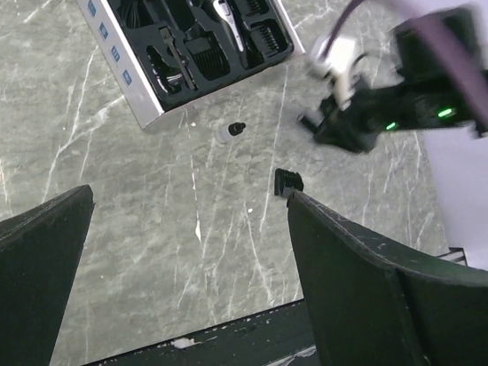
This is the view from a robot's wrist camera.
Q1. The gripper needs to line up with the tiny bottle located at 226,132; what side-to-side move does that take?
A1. 3.5 centimeters to the right

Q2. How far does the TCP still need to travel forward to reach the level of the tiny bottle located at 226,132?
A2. 24.1 centimeters

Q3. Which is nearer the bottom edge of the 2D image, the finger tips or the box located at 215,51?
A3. the finger tips

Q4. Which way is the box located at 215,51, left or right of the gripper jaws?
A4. right

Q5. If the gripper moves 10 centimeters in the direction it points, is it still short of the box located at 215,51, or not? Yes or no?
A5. yes

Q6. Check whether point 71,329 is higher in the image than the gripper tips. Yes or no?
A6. no

